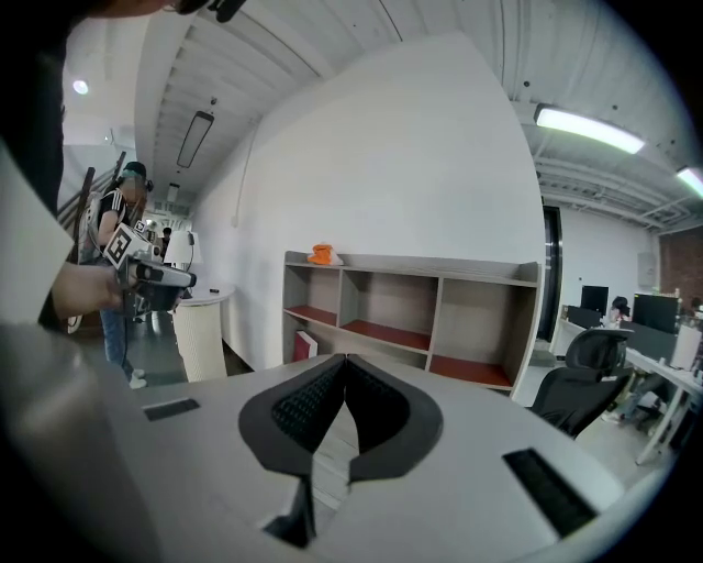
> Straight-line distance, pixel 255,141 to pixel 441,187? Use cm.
187.6 centimeters
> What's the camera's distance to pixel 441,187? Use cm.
50.1 centimeters
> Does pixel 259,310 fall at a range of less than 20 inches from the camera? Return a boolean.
False
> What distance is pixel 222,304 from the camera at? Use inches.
59.7 inches
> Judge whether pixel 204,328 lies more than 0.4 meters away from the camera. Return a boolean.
True
